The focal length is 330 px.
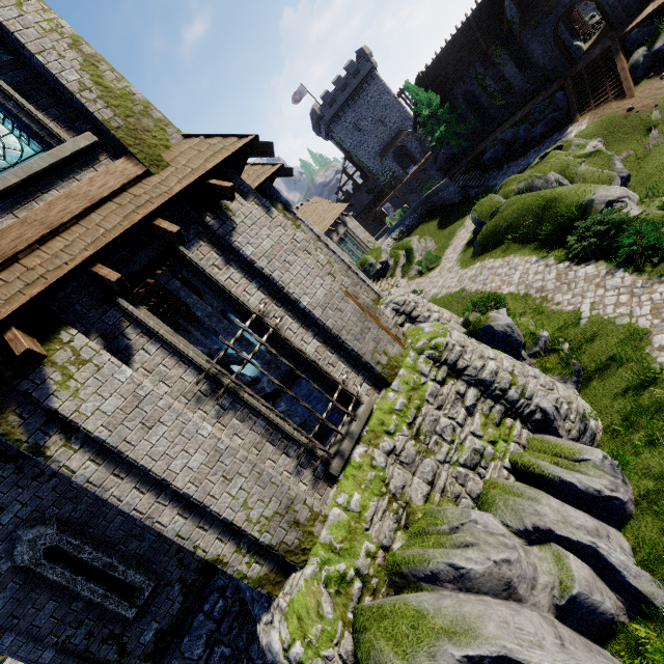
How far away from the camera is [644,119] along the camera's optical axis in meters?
19.8

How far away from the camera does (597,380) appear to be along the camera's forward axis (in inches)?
372

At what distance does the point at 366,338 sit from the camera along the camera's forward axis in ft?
24.4

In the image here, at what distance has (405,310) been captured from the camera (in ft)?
39.0

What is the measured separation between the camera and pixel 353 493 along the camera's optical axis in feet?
20.4

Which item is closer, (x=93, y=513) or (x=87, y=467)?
(x=87, y=467)

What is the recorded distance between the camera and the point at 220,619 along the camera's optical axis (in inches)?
278

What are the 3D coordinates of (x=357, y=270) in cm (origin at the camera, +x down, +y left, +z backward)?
(-224, -92, -1202)

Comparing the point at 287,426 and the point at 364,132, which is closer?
the point at 287,426

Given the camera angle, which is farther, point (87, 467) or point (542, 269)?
point (542, 269)

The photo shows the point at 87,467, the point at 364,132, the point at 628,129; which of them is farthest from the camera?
the point at 364,132

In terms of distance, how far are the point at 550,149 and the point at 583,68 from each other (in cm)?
818

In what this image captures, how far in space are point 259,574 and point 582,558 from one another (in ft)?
19.6

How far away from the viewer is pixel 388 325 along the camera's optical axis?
26.7ft

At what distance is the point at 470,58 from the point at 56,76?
126 feet

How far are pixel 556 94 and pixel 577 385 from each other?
27.7 m

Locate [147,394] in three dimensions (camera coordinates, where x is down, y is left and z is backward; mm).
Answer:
(959, 2815, -5074)

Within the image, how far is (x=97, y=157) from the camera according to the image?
227 inches

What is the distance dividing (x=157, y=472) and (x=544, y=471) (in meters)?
7.43

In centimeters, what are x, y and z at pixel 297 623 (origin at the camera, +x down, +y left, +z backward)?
(439, 52, -501)

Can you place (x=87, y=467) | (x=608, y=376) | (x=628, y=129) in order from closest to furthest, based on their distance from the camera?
(x=87, y=467) < (x=608, y=376) < (x=628, y=129)

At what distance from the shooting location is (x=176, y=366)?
5.57 m

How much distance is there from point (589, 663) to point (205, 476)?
5946 mm
